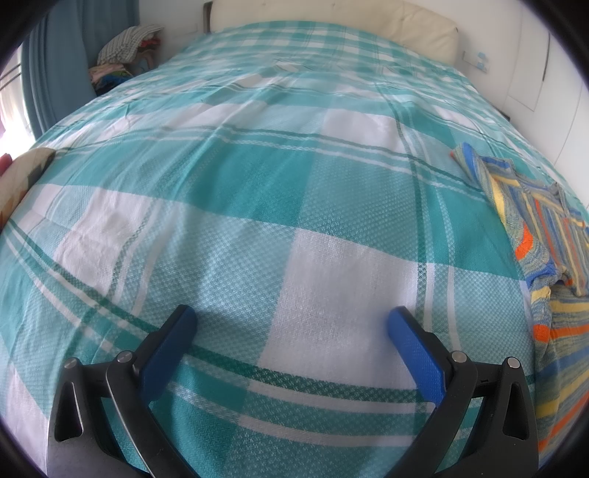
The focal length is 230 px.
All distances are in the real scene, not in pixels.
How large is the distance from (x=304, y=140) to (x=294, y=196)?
69mm

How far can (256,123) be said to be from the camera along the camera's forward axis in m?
0.19

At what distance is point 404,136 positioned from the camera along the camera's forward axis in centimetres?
18.5

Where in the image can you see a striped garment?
(545, 235)

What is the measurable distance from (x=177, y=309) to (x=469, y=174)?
0.803 ft

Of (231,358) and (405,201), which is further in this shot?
(405,201)

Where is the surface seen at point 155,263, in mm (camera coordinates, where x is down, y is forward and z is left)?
(9, 98, 68)

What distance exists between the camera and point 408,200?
5.14 inches

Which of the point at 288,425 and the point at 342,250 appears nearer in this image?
the point at 288,425

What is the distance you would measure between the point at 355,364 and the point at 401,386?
0.88 inches

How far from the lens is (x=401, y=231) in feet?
0.38

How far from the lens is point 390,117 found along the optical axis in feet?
0.69

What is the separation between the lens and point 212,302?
8.9 cm

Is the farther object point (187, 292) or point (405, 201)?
point (405, 201)

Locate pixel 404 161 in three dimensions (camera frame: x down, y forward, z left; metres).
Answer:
(-0.065, 0.156, -0.089)

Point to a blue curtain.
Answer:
[55,62]

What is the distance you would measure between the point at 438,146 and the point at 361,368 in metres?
0.22

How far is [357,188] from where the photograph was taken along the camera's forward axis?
0.439 feet

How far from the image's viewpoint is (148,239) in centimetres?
10.7
